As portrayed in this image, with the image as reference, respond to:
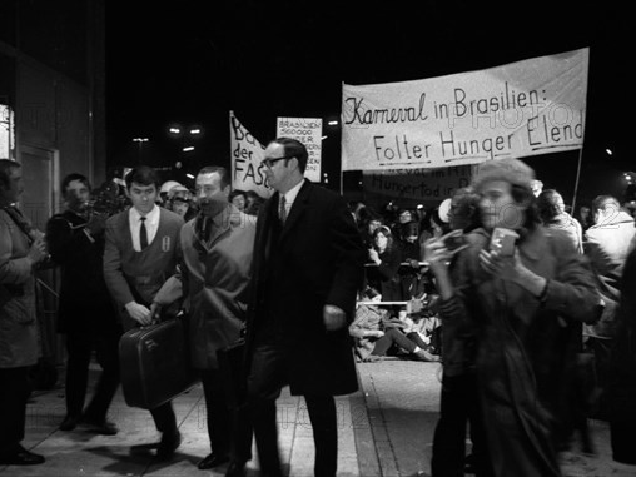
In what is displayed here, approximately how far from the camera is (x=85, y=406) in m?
7.67

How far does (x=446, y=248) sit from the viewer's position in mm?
4170

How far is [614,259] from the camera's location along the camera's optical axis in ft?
21.9

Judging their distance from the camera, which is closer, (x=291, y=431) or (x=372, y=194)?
(x=291, y=431)

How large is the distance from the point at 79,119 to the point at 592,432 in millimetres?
7194

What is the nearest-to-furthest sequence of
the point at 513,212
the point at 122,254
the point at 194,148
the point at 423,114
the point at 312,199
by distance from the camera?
the point at 513,212, the point at 312,199, the point at 122,254, the point at 423,114, the point at 194,148

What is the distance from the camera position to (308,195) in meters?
4.97

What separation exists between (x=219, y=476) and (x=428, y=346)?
19.1 feet

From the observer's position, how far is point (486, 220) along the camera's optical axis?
416 cm

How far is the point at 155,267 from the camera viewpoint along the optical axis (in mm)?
6191

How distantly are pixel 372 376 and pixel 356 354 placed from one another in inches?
48.1

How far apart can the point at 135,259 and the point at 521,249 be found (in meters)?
3.09

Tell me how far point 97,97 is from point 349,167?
11.4 feet

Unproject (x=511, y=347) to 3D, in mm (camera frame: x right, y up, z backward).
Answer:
(877, -494, -3810)

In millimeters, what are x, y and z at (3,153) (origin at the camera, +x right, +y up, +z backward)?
(-2945, 796, -7872)

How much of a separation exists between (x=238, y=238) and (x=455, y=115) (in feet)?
16.6

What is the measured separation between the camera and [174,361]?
5.73 metres

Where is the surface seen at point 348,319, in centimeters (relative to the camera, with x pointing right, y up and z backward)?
(17, -46, -477)

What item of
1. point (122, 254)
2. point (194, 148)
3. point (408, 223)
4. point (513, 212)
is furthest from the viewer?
point (194, 148)

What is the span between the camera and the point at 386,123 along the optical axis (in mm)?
10497

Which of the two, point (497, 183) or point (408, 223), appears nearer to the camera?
point (497, 183)

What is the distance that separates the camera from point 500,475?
3800 millimetres
